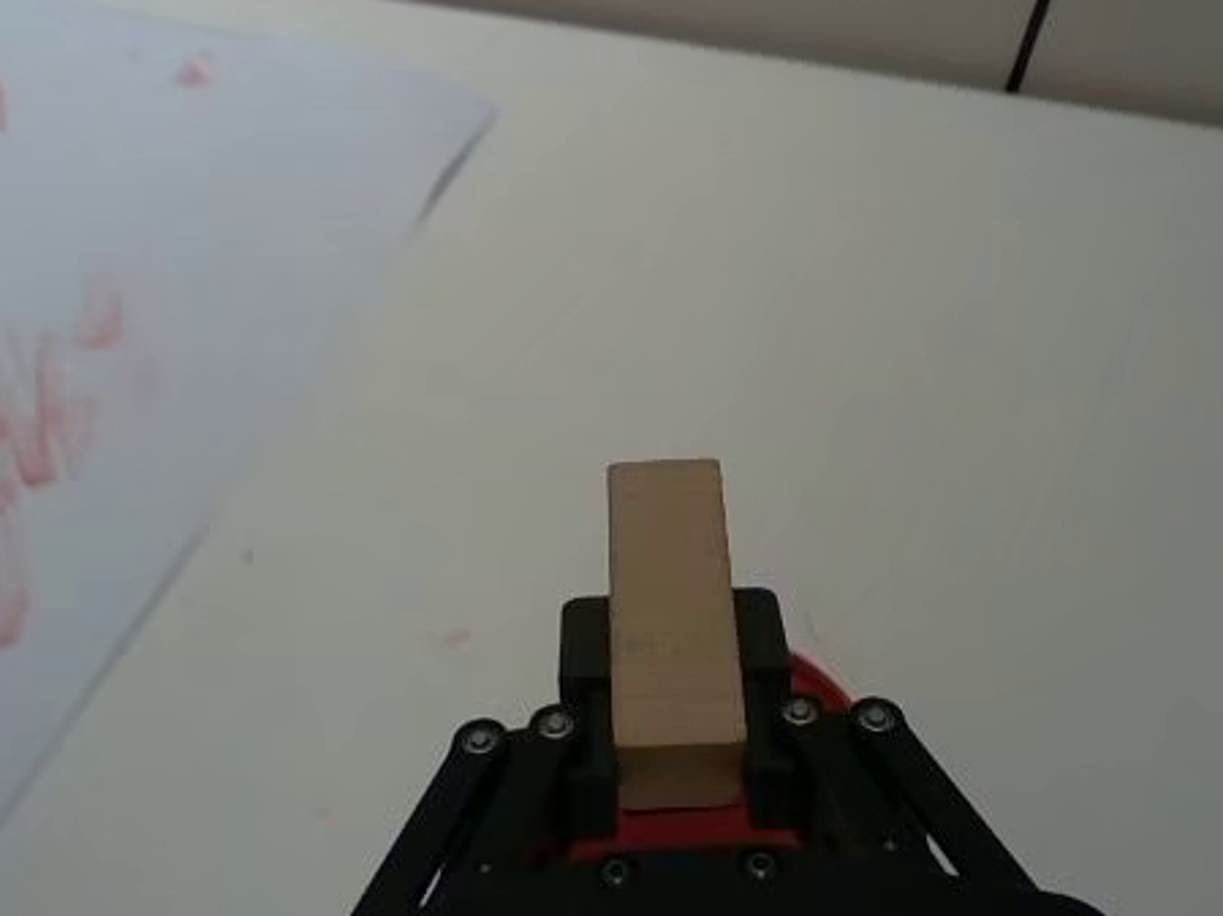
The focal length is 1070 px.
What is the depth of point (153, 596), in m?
0.219
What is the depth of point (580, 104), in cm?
32.8
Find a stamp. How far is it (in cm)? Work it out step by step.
Location: (667, 580)
Opposite edges: (663, 459), (683, 807)
Apparent size = √((683 - 663)² + (807 - 459)²) = 349 px
Actual size ≈ 5.2 cm
Distance from the camera = focal length · actual size / apparent size = 1070 · 5.2 / 349 = 15.9 cm
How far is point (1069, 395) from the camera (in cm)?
26.5
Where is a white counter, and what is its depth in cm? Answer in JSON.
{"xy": [941, 327], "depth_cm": 27.7}
